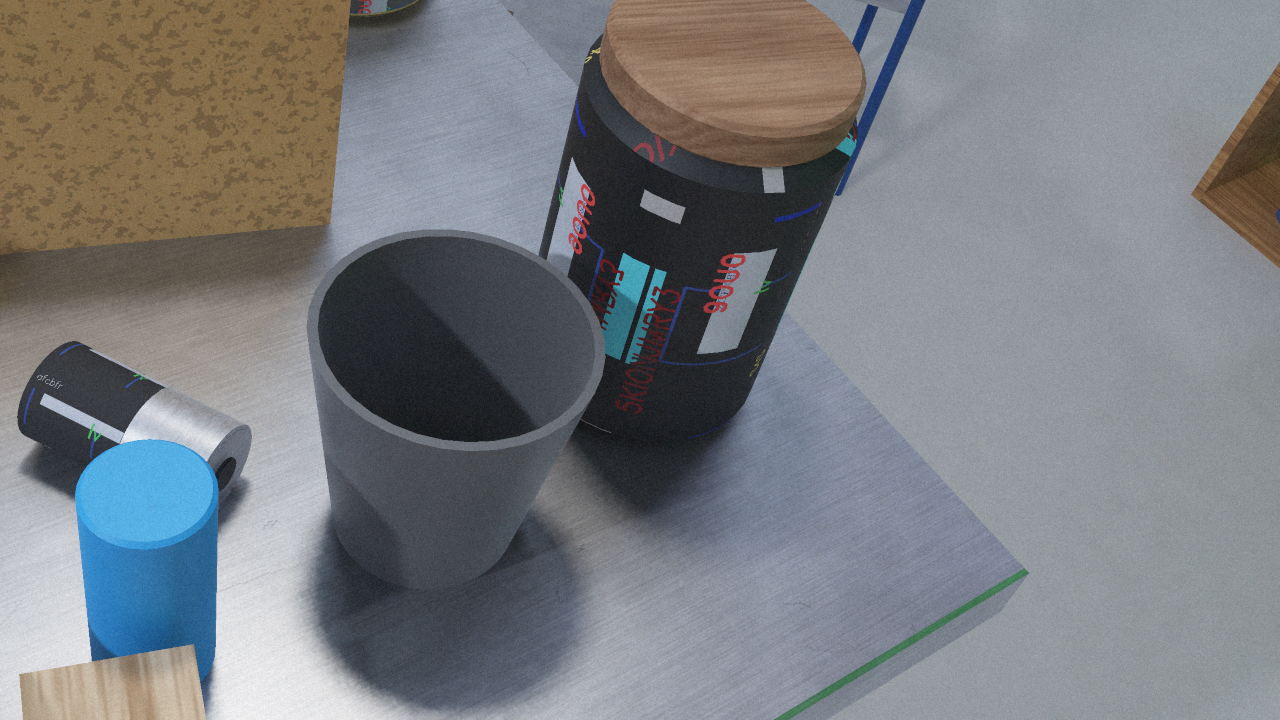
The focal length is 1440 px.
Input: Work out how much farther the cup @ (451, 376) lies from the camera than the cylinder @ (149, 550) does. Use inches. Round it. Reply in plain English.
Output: About 5 inches further away.
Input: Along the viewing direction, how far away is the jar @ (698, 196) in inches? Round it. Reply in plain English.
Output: Roughly 17 inches from the viewpoint.
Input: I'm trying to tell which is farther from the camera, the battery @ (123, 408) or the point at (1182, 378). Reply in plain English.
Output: It would be the point at (1182, 378).
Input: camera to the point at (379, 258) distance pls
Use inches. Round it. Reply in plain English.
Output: 17 inches from the camera.
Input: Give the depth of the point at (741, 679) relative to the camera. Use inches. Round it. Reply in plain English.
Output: About 18 inches.
